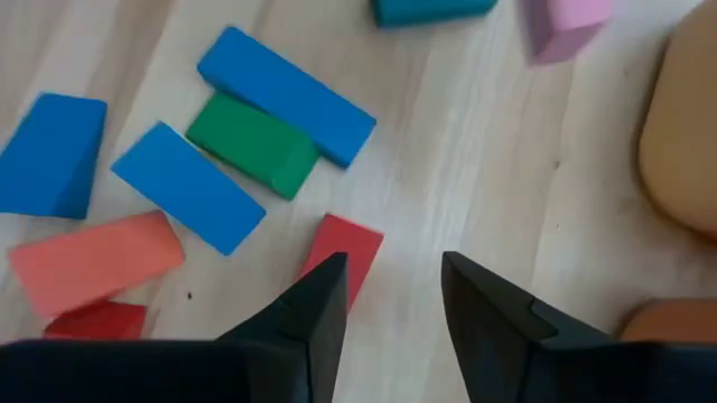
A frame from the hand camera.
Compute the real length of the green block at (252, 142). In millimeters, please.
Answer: 62
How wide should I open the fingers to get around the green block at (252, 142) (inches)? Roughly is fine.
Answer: 1
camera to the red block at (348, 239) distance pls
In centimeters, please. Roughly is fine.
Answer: 17
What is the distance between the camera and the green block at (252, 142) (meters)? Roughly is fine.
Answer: 0.18
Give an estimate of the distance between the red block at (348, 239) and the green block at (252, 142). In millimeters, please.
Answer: 66
